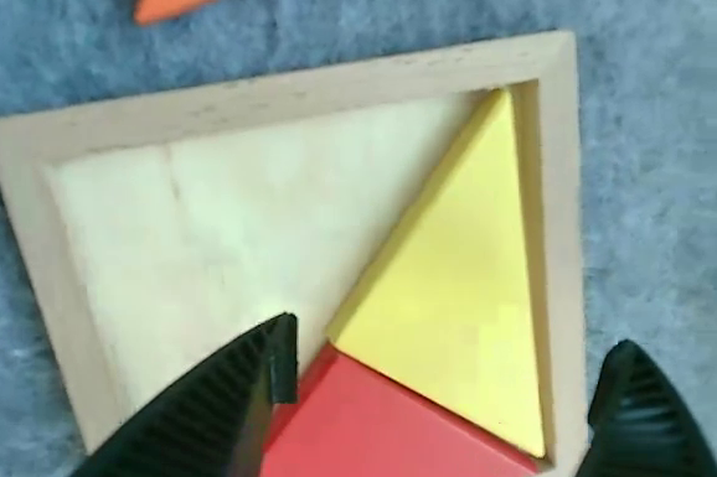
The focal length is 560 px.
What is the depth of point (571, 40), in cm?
12.0
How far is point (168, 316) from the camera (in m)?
0.124
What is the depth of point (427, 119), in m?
0.125
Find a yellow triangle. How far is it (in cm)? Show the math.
Pixel: (437, 315)
Endpoints: (353, 289), (527, 273)
Size in pixels = √((527 − 353)² + (289 − 273)²) = 175 px
Actual size ≈ 4.1 cm
Distance = focal length × actual size ÷ size in pixels = 560 × 4.1 ÷ 175 = 13.1 cm
